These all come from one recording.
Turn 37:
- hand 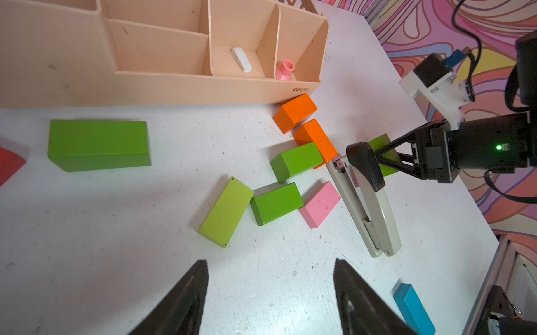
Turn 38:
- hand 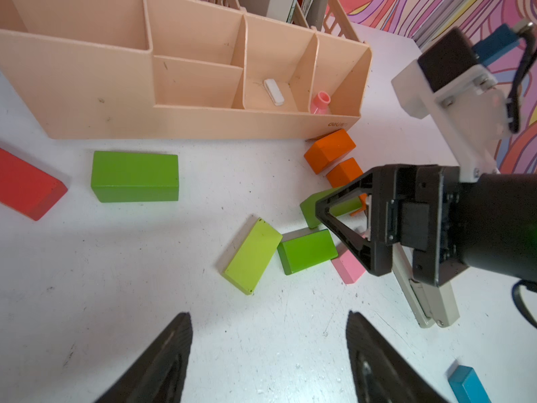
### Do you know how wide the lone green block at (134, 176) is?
3.8 centimeters

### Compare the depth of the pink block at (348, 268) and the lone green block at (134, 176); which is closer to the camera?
The lone green block

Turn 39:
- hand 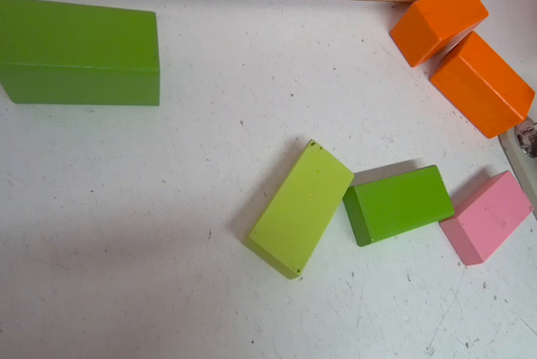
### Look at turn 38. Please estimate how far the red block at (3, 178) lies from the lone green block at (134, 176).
8.2 centimeters

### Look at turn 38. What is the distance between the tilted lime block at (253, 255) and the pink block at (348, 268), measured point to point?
10.5 centimeters

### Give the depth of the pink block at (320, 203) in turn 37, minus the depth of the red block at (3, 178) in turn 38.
8.1 centimeters

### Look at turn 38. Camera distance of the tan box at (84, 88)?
15.4 centimeters

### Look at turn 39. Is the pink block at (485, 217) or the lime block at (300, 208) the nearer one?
The lime block

